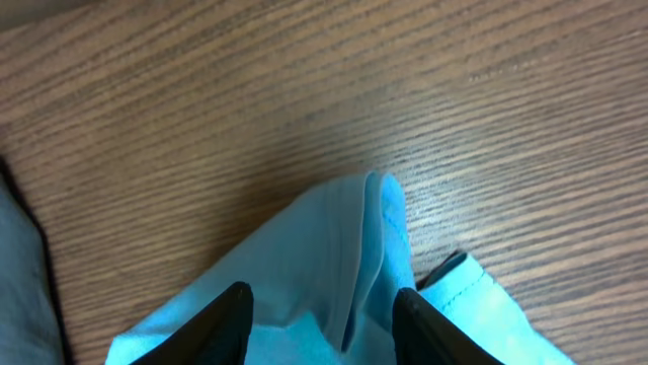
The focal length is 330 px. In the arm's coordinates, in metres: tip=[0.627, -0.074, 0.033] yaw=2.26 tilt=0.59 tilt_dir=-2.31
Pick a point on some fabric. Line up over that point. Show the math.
Fabric: at (322, 260)
Spot straight below the gripper: (328, 286)
Offset right in the image ≈ -0.002 m
Offset up in the image ≈ 0.008 m
Image right, in the arm's axes = (cos(yaw), sin(yaw)) = (cos(2.26), sin(2.26)) = (-0.636, 0.772)
Image up, in the arm's axes = (-sin(yaw), cos(yaw)) = (-0.772, -0.636)
Move = offset right · image right + offset up · image up = -0.002 · (-0.636, 0.772) + 0.008 · (-0.772, -0.636) = (-0.005, -0.007) m
New position = tip + move = (0.627, -0.074) + (-0.005, -0.007) = (0.622, -0.081) m
Length of the move = √((-0.005)² + (-0.007)²) = 0.009 m
Lined up before moving (within 0.02 m)? 0.009 < 0.02, so yes
